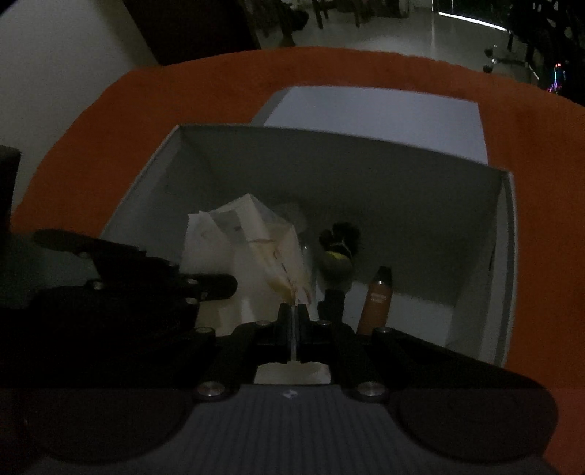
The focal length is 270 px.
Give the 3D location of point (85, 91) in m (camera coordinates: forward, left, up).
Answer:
(0.833, 0.974, 0.720)

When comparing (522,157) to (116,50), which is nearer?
(522,157)

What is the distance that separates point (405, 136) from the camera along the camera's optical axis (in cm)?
33.5

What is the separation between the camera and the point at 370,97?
1.282 ft

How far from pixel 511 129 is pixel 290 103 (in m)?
0.386

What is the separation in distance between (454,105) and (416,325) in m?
0.346

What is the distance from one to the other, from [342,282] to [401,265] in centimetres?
6.3

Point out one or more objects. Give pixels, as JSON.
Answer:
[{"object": "brown tube", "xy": [377, 300]}]

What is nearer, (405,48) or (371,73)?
(371,73)

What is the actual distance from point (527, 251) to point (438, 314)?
14.6 centimetres

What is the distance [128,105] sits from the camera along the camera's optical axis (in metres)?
0.636

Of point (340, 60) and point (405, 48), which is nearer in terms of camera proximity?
point (340, 60)

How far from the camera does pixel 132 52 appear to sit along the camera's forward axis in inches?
37.70

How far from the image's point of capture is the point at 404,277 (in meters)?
0.259

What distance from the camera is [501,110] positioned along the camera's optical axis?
1.089ft

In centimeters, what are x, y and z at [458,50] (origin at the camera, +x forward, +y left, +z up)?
(118.4, -105.1, 125.5)

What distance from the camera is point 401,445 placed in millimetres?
37

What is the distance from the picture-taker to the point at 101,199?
45.2cm
